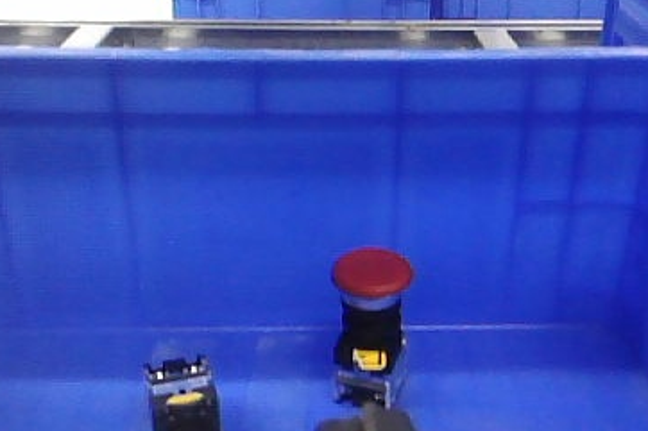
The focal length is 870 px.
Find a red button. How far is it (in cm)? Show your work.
Pixel: (371, 274)
Edge pixels: (333, 272), (412, 272)
Span in the image = 412 − 333 = 79 px
Real span ≈ 3.6 cm
Depth = focal length × real span ÷ span in the image = 870 × 3.6 ÷ 79 = 39.6 cm
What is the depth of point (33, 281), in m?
0.463
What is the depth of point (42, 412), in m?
0.421
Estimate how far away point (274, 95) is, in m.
0.418
